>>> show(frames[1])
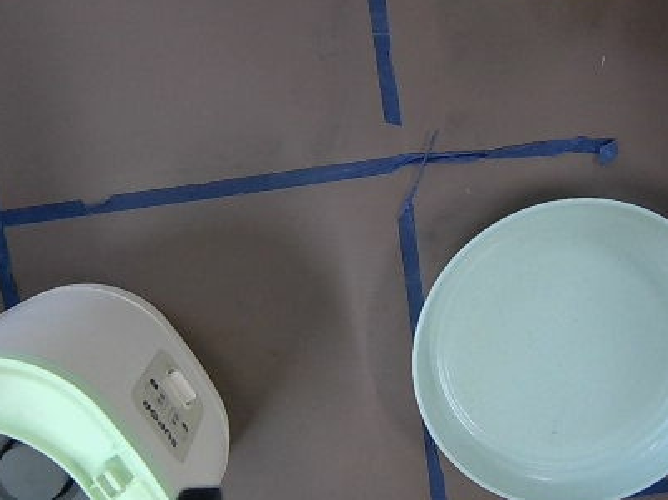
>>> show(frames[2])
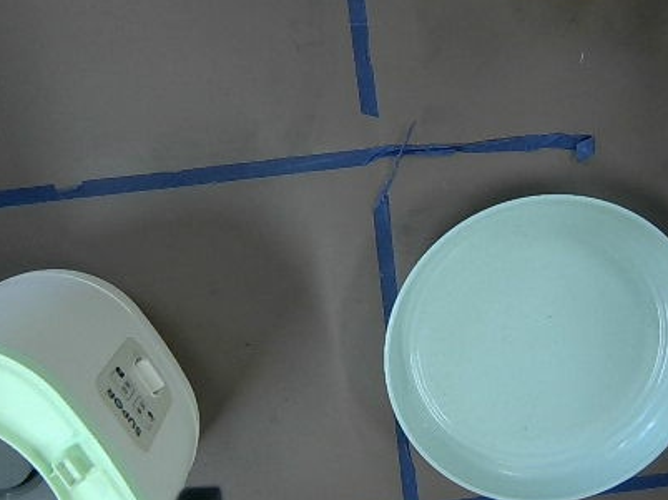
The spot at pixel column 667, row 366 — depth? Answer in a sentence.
The spot at pixel column 667, row 366 sits about 18.6 inches away.
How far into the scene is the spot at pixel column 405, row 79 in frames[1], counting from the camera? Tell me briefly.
17.7 inches from the camera.
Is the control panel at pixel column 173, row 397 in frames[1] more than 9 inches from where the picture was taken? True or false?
True
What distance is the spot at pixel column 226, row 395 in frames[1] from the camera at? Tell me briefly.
Somewhere near 19.7 inches.
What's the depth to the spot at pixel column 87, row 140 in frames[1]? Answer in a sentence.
I'd say 18.3 inches.
